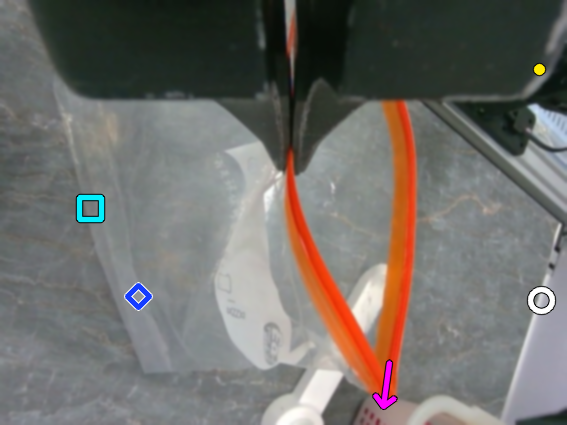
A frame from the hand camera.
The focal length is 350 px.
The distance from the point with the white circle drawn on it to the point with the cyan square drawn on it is 59.7cm.
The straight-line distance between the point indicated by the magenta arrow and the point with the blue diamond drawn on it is 25.5cm.
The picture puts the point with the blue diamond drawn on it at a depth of 29.8cm.
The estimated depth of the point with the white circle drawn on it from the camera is 50.4cm.
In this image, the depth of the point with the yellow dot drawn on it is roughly 3.3cm.
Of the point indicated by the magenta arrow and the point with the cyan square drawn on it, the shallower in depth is the point with the cyan square drawn on it.
